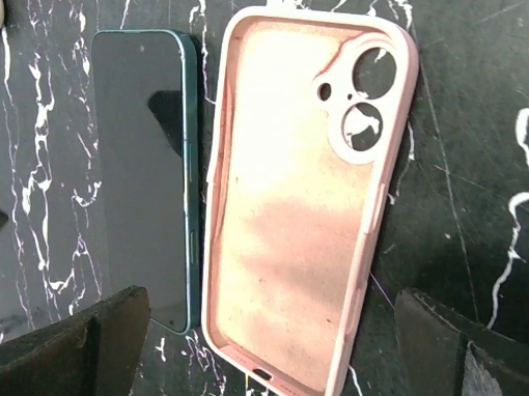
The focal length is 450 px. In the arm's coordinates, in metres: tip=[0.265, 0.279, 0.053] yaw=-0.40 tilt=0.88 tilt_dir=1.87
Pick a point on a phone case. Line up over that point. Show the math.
Phone case: at (297, 188)
Going straight down, the gripper lands at: (326, 271)
Error right in the picture ≈ -0.013 m
Error up in the picture ≈ 0.033 m
Picture right, in the arm's axes = (cos(yaw), sin(yaw)) = (cos(-0.40), sin(-0.40)) = (0.921, -0.389)
Picture up, in the arm's axes = (-sin(yaw), cos(yaw)) = (0.389, 0.921)
Move = error right * picture right + error up * picture up = -0.013 * (0.921, -0.389) + 0.033 * (0.389, 0.921) = (0.001, 0.035) m
New position = tip + move = (0.265, 0.279) + (0.001, 0.035) = (0.266, 0.314) m
Distance to move = sqrt(0.001^2 + 0.035^2) = 0.035 m
Lined up before the move (within 0.02 m)? 0.035 >= 0.02, so no
